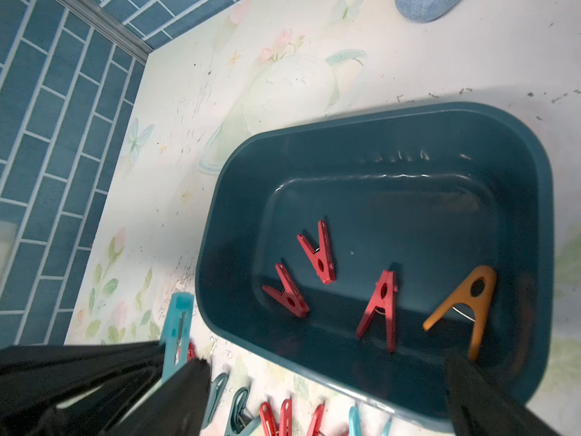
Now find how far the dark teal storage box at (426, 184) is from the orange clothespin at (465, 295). Roughly 8.7 cm.
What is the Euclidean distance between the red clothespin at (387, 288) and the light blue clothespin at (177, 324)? Roughly 15.0 cm.
